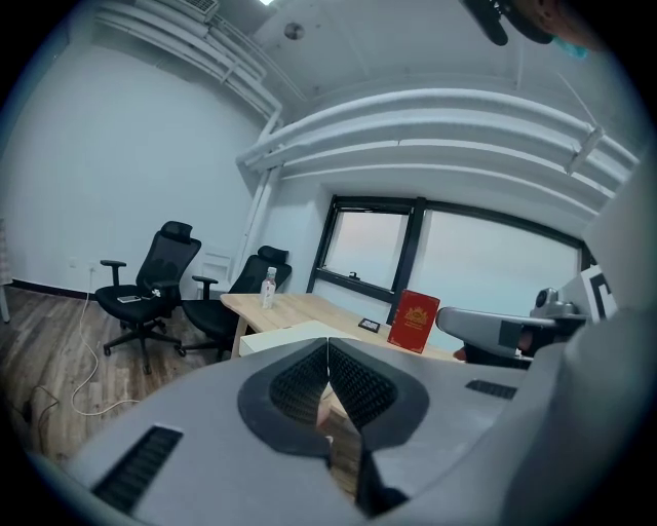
Input: how far past the folder at (275,337) is pixel (299,153), depth-wise
A rough figure will do. Reply in plain English.
Output: Pixel (299,153) is 0.9 meters farther back.
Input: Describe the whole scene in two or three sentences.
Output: A gripper is in the foreground of a white-walled room with large windows and white pipes running along the walls and ceiling. Beyond it is a light wooden table with a bottle and an upright red booklet or folder on it. Two black office chairs are on the left, and a white cable lies on the floor.
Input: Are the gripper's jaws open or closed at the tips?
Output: Closed at the tips
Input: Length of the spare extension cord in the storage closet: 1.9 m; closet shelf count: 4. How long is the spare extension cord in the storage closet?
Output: The spare extension cord is 1.9 m long.
Input: Guess how far pixel (311,292) is from the lens. A rough figure will do. Reply in plain English.
Output: The depth is 1.7 meters.
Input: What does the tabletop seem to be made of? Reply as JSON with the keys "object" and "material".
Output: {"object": "tabletop", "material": "wood or wood-look board"}
Input: Estimate the distance from the camera to pixel (315,198). A rough figure will do. Reply in plain English.
Output: Depth: 1.5 meters.
Input: Estimate how far from the lens pixel (394,164) is. A rough figure will do. Reply in plain English.
Output: Looks like 1.1 meters.
